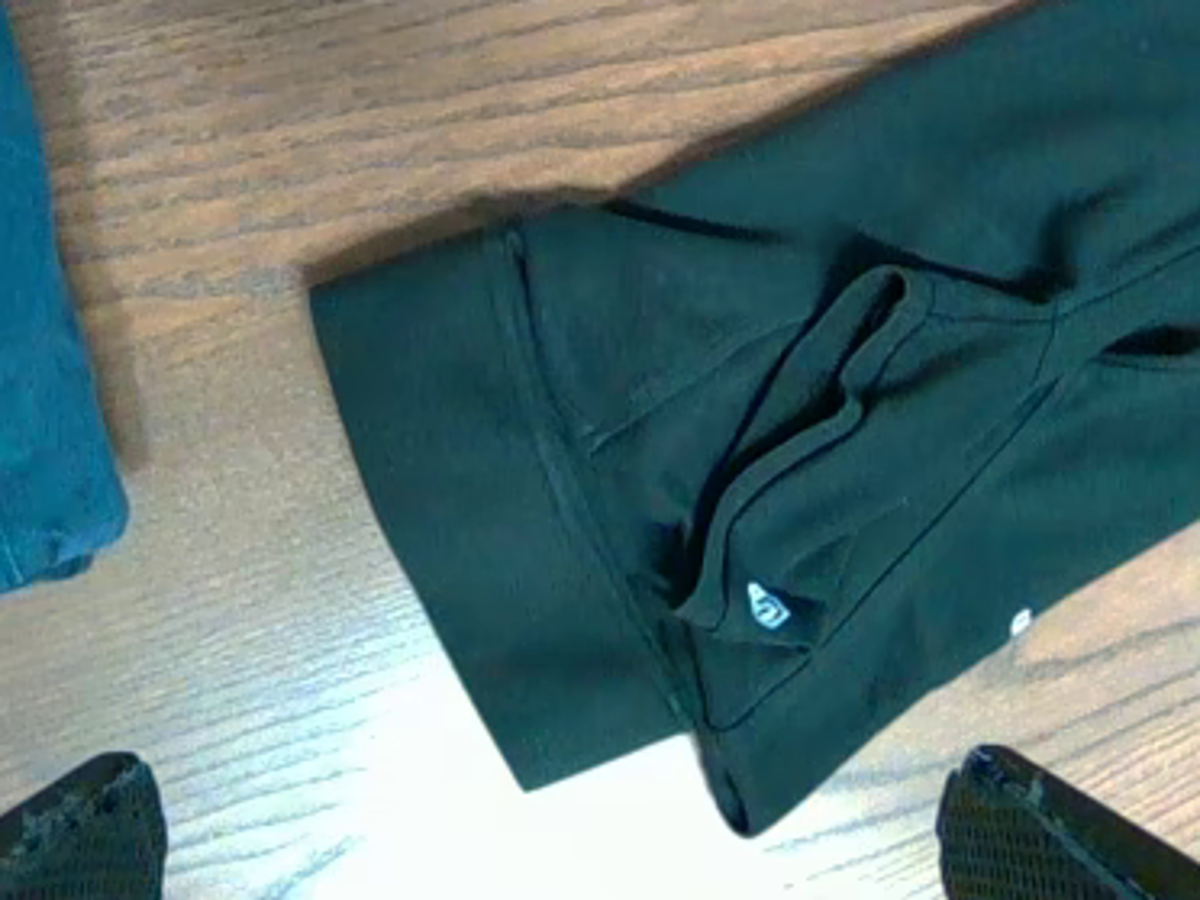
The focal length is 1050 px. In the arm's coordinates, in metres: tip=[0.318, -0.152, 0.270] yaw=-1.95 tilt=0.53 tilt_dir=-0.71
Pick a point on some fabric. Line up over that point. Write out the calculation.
Fabric: pixel (782, 411)
Spot straight below the gripper: (404, 564)
Offset right in the picture ≈ 0.130 m
Offset up in the picture ≈ 0.055 m
Picture right, in the arm's axes = (cos(yaw), sin(yaw)) = (cos(-1.95), sin(-1.95)) = (-0.370, -0.929)
Picture up, in the arm's axes = (-sin(yaw), cos(yaw)) = (0.929, -0.370)
Move = offset right * picture right + offset up * picture up = 0.130 * (-0.370, -0.929) + 0.055 * (0.929, -0.370) = (0.003, -0.141) m
Target = tip + move = (0.318, -0.152) + (0.003, -0.141) = (0.321, -0.293) m
Length of the move = sqrt(0.003^2 + (-0.141)^2) = 0.141 m
Lined up before moving (within 0.02 m)? 0.141 >= 0.02, so no
